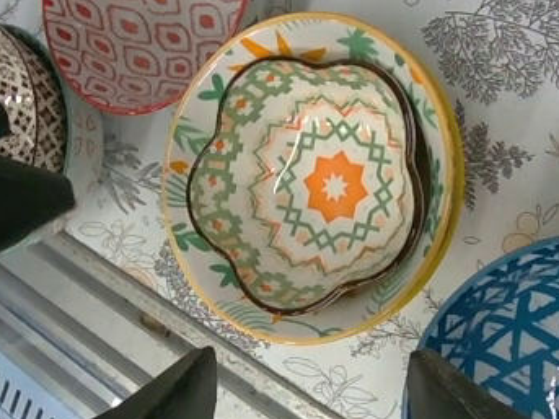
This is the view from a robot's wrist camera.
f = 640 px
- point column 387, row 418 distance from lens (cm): 28
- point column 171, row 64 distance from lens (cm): 33
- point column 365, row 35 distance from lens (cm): 22
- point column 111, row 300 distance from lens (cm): 36
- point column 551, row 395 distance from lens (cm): 21
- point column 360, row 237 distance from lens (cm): 26
